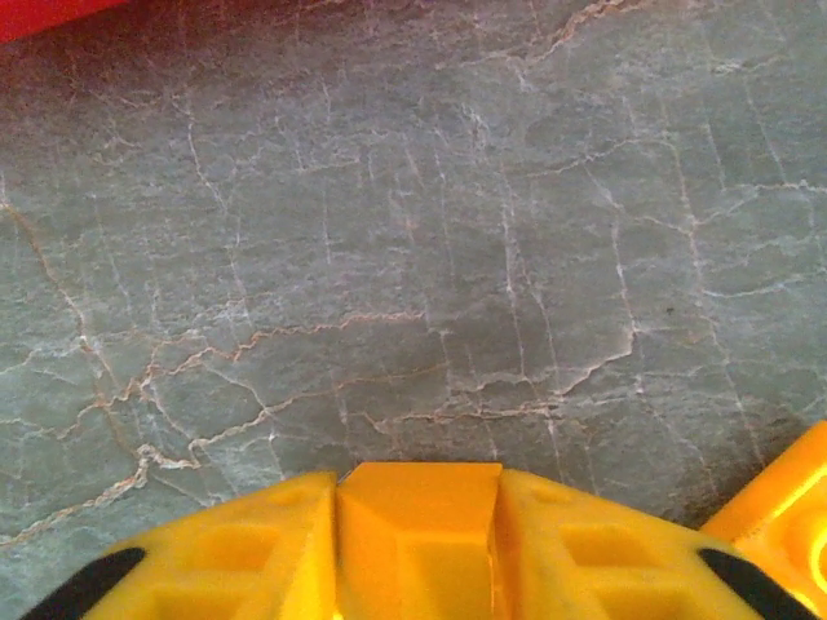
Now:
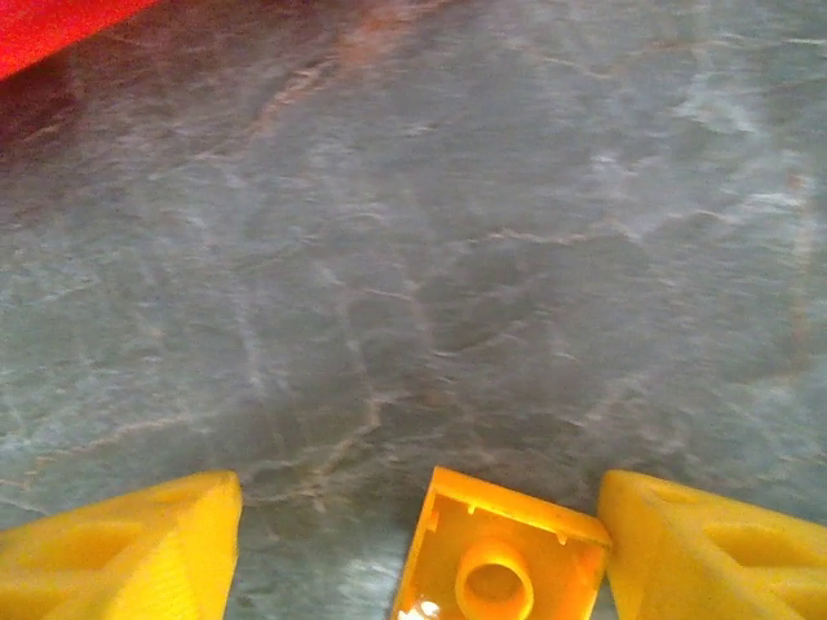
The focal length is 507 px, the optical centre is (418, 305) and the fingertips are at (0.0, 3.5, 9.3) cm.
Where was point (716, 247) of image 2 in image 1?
out of view
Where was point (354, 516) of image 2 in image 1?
[588, 444]
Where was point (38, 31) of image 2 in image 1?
out of view
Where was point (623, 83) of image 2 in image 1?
out of view
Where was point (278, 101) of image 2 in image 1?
[589, 13]
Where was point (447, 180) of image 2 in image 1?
[751, 121]
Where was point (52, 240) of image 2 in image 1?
[316, 113]
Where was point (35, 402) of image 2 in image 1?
[262, 275]
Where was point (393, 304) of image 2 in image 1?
[669, 235]
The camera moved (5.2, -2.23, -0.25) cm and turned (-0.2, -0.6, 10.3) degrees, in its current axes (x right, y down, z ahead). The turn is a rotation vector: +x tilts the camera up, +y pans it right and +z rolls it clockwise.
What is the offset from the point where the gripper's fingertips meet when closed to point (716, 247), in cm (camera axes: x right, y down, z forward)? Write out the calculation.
In image 1: out of view, so can't triangulate
Depth by eye ≈ 9.2 cm
Right of the camera = (x - centre x) × depth / focal length = (716 - 418) × 9.2 / 507 = 5.4 cm
Down from the camera = (y - centre y) × depth / focal length = (247 - 305) × 9.2 / 507 = -1.1 cm
Offset = (right, down, depth) - fingertips = (5.4, -1.1, 9.2) - (0.0, 3.5, 9.3) = (5.4, -4.6, -0.1) cm
Between the fingers? no
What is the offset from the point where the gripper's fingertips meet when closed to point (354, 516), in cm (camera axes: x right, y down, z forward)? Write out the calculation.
In image 1: (588, 444)
Lens distortion: small
With the camera's turn undone = (588, 444) rotated by (0.2, 0.6, -10.3) degrees = (616, 409)
Shift in x = 616 - 354 = 262 px
Pixels from centre = 616 - 418 = 198 px
Depth = (focal length × move right - pixels from centre × move ahead) / shift = (507 × 5.2 - 198 × (-0.25)) / 262 = (2636.4 - (-49.5)) / 262 = 2685.9 / 262 = 10.3 cm
Right of the camera = (x - centre x) × depth / focal length = (354 - 418) × 10.3 / 507 = -1.3 cm
Down from the camera = (y - centre y) × depth / focal length = (516 - 305) × 10.3 / 507 = 4.3 cm
Offset = (right, down, depth) - fingertips = (-1.3, 4.3, 10.3) - (0.0, 3.5, 9.3) = (-1.3, 0.8, 1.0) cm
Between the fingers? maybe
